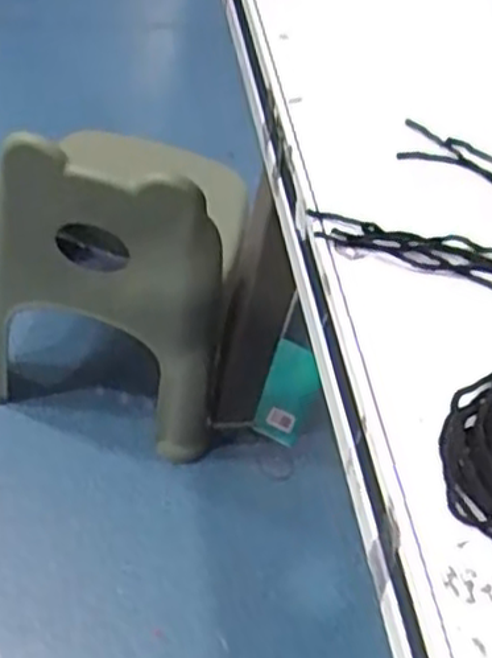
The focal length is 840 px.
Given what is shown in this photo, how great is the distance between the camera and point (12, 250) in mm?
862

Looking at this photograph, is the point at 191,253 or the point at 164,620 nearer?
the point at 191,253

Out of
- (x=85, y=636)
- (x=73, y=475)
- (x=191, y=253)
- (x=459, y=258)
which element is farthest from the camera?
(x=73, y=475)

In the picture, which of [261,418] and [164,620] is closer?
[164,620]

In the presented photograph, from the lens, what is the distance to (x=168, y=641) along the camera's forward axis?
89.7cm

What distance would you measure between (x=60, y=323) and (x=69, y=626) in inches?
14.42

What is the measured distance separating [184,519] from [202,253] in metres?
0.36

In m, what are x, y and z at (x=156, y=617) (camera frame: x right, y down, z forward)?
(-0.099, 0.318, 0.909)

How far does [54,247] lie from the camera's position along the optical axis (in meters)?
0.84

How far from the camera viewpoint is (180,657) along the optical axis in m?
0.89

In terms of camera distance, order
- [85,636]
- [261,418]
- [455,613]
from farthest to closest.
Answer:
[261,418], [85,636], [455,613]

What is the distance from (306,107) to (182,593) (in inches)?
30.26

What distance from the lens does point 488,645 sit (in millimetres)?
165

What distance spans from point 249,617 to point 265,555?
0.249ft

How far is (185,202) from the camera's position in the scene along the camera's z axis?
0.76m

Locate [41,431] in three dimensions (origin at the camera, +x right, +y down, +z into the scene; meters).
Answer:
(-0.253, 0.127, 1.011)

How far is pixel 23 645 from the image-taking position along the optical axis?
874 mm

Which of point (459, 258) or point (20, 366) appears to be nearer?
point (459, 258)

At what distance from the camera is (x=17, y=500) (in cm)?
95.5

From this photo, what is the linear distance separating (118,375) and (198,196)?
14.68 inches

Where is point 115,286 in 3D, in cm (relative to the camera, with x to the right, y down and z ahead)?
(-13.3, -4.3, 83.9)

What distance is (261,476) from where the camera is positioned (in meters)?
1.04

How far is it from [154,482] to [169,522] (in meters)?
0.05
